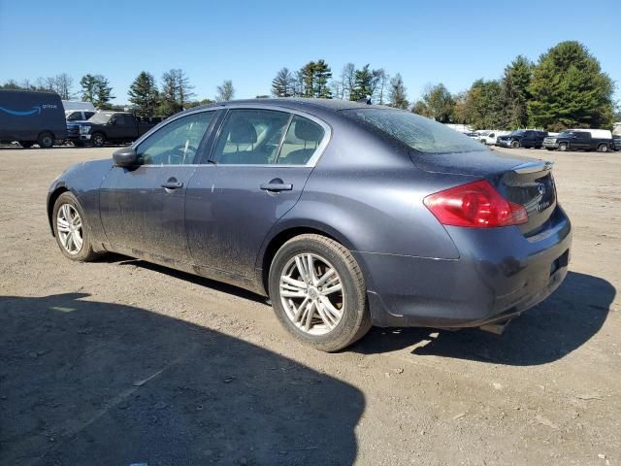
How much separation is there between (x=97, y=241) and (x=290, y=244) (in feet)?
8.25

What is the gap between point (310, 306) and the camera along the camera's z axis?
3406 mm

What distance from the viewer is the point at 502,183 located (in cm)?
290

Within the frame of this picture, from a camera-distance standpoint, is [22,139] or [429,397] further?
[22,139]

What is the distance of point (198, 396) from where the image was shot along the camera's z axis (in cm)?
280

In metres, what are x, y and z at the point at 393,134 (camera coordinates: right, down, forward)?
(0.55, -0.65, 3.34)

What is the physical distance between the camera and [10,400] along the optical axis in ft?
8.83

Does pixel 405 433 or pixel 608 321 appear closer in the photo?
pixel 405 433

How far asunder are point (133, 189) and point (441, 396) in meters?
3.07

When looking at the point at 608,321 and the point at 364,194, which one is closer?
the point at 364,194

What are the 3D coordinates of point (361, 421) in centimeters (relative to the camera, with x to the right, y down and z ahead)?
(26, 97, 261)

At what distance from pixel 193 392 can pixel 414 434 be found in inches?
48.1

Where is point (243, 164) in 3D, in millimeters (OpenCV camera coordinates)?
(-502, -509, 3764)

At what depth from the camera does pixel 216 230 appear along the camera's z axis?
380cm

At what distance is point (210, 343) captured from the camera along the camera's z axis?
3.46 meters

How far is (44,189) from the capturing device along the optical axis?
10.7 m

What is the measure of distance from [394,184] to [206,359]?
1608 mm

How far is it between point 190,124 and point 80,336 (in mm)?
1907

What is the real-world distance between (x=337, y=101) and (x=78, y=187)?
9.11 ft

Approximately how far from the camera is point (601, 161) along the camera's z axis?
2698cm

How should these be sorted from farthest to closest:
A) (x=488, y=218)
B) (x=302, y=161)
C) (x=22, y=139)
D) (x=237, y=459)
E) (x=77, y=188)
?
(x=22, y=139)
(x=77, y=188)
(x=302, y=161)
(x=488, y=218)
(x=237, y=459)

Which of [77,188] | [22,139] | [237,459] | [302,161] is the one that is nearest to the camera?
[237,459]

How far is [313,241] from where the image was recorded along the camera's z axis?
3.25 meters
